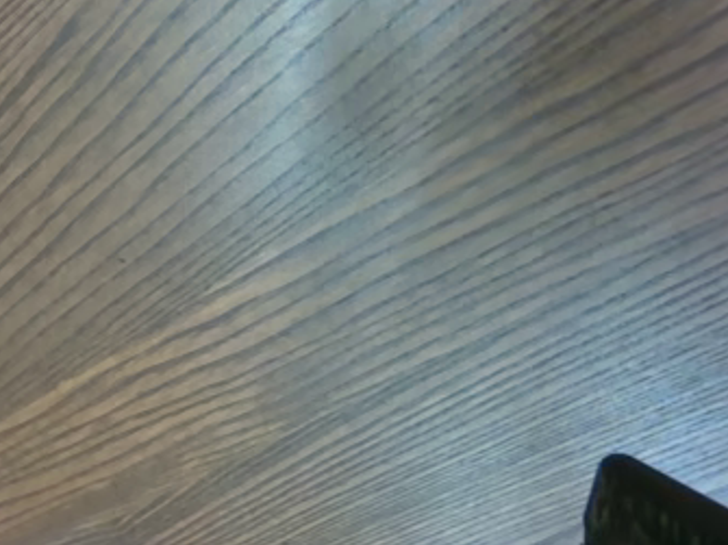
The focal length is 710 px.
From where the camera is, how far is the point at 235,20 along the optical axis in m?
0.25

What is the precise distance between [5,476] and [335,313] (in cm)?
20.4

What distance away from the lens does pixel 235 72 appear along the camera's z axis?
0.833ft

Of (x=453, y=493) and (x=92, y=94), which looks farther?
(x=453, y=493)

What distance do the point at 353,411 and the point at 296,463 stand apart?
0.04m

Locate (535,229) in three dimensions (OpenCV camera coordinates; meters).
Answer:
(0.060, -0.016, 0.265)

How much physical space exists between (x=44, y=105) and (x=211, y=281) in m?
0.10

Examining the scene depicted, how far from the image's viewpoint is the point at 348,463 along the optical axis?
31.5 cm

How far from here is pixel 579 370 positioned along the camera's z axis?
28.5cm

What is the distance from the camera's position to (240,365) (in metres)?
0.30

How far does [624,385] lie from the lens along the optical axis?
0.28m

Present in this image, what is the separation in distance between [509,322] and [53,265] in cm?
19.2

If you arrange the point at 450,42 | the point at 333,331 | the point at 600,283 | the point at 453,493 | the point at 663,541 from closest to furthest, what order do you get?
1. the point at 663,541
2. the point at 450,42
3. the point at 600,283
4. the point at 333,331
5. the point at 453,493

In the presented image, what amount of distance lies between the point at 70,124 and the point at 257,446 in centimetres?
16.2

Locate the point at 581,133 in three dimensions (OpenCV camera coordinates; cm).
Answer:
(7.2, -4.7, 25.1)

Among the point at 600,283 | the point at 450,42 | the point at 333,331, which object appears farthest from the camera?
the point at 333,331

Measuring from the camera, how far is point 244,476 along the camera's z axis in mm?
326

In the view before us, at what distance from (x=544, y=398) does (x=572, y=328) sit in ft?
0.10

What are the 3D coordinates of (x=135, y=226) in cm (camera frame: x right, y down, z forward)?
(-9.5, -1.9, 28.3)

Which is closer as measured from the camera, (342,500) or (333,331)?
(333,331)

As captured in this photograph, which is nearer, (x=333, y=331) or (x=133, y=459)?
(x=333, y=331)

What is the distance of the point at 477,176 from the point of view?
260 millimetres

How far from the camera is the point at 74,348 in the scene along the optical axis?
310 mm
